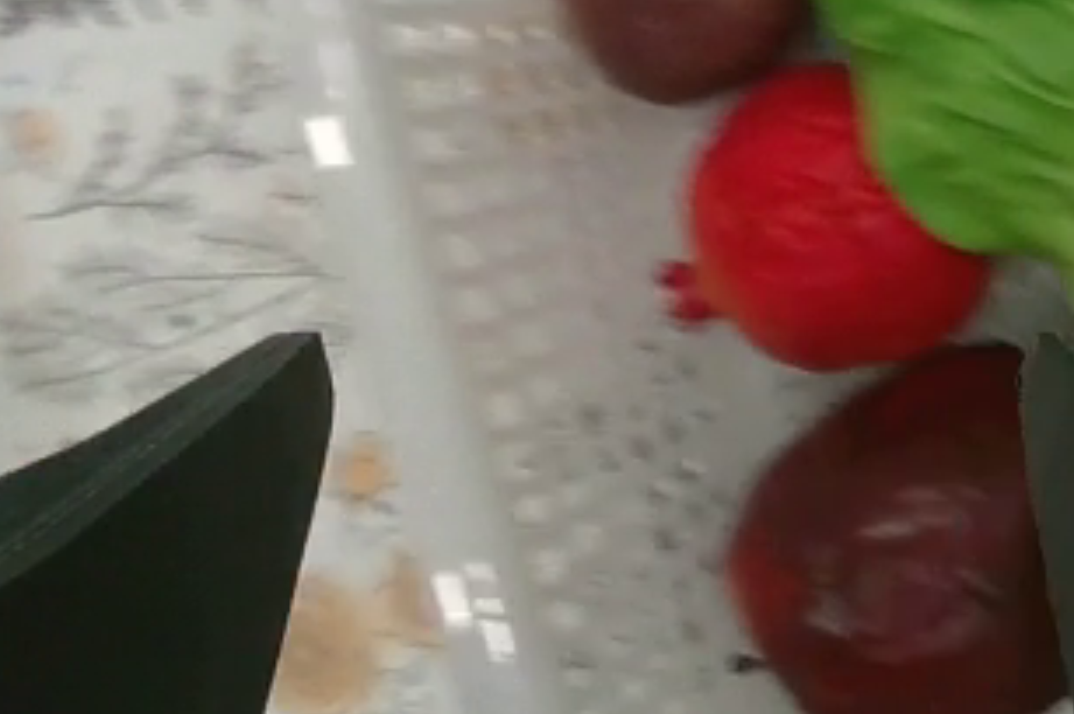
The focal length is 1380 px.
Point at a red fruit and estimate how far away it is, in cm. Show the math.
Pixel: (806, 232)
Endpoints: (716, 131), (887, 361)
Size in the image = sqrt((887 - 716)^2 + (361 - 131)^2) = 287 px
Physical size ≈ 5.7 cm
Distance from the camera = focal length * physical size / size in the image = 1380 * 5.7 / 287 = 27.4 cm
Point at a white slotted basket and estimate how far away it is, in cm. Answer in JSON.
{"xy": [421, 218], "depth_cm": 25.4}
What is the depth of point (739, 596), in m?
0.277
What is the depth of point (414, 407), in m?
0.249
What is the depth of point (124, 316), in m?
0.381
